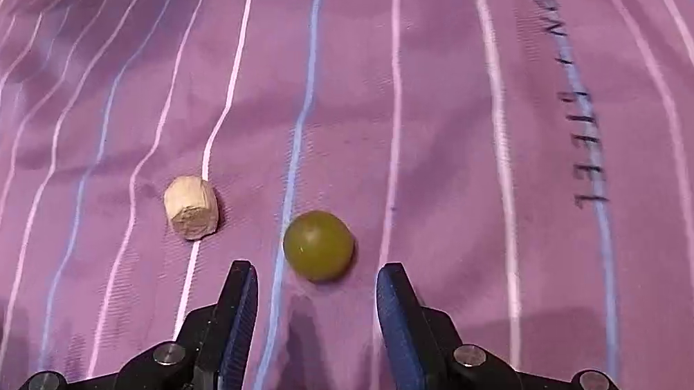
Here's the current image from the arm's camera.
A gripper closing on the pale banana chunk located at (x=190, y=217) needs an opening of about 2 centimetres.
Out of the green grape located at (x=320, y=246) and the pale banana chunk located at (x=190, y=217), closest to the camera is the green grape.
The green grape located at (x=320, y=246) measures 3 centimetres across.
